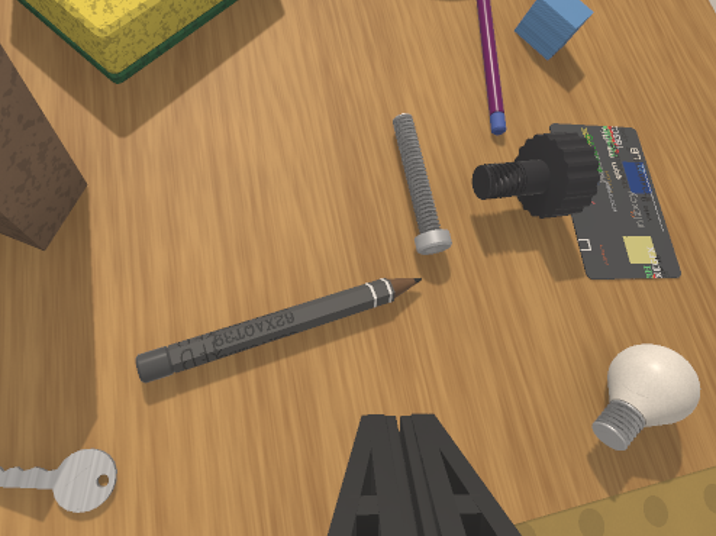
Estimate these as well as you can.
The TCP must translate sideways to align with the pen at 490,63, by 71 millimetres right.
For the arm to point straight at the pen at 490,63, its up/down shift in the gripper's own frame is 73 millimetres up.
To bring the fingertips to the key, the gripper must move 102 millimetres left, 60 millimetres down and 47 millimetres forward.
Measured sideways from the fingers, the position of the card is 135 millimetres right.
